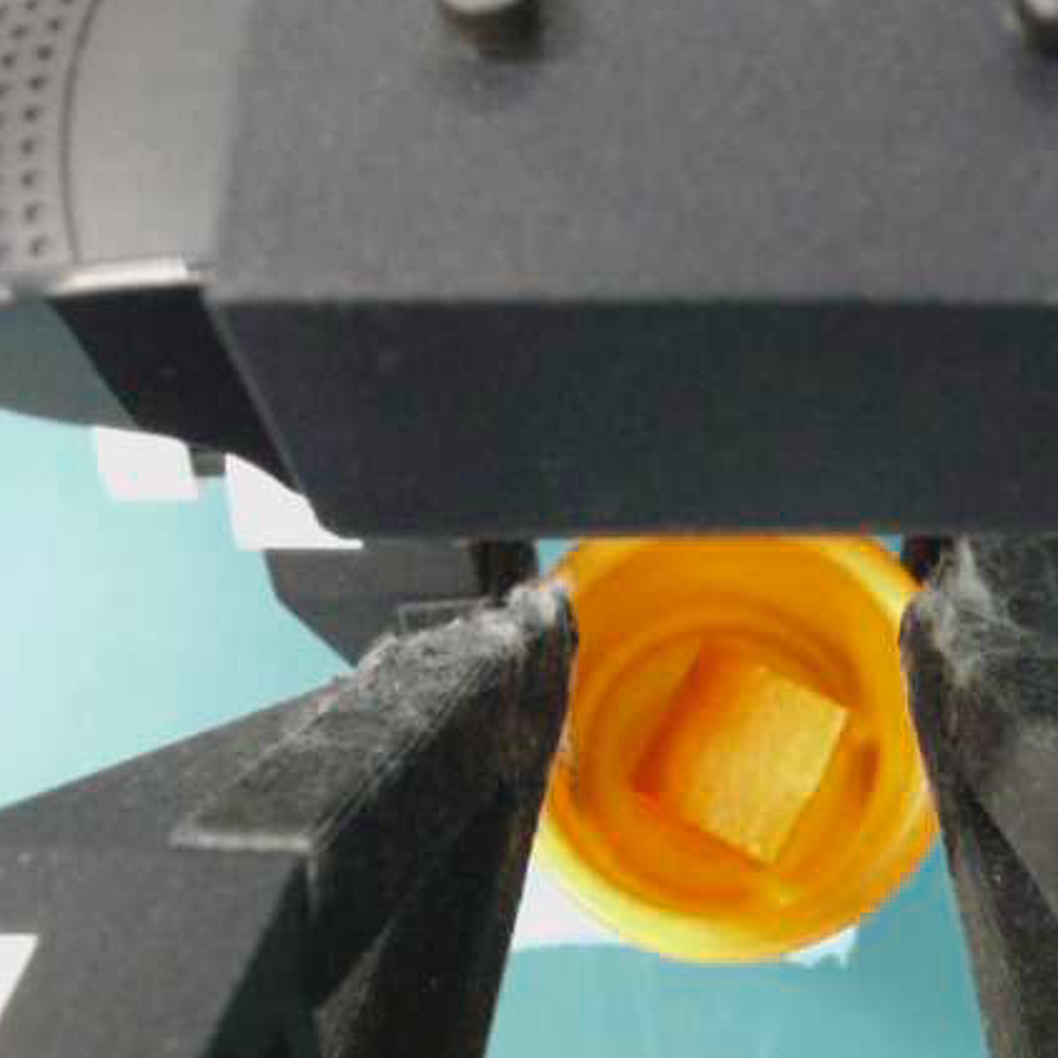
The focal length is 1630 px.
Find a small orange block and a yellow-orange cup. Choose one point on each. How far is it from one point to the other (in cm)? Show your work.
Small orange block: at (743, 745), depth ≈ 21.9 cm
Yellow-orange cup: at (738, 803), depth ≈ 21.7 cm
Gap across the image ≈ 0.7 cm
Depth gap = 21.9 − 21.7 = 0.2 cm
Distance = √(gap across the image² + depth gap²) = √(0.7² + 0.2²) = 0.7 cm
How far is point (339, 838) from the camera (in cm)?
9.3
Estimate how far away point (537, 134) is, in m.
0.069
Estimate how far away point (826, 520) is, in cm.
8.8
